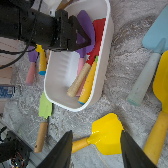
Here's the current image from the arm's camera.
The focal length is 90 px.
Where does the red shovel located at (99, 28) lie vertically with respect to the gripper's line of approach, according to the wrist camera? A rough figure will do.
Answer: Up 10 centimeters
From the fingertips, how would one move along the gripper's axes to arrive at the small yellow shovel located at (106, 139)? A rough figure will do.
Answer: Right 2 centimeters, down 12 centimeters, forward 7 centimeters
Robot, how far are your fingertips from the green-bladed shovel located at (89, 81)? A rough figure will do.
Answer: 14 centimeters
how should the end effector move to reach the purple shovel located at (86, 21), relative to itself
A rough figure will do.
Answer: Left 3 centimeters, up 11 centimeters, forward 24 centimeters
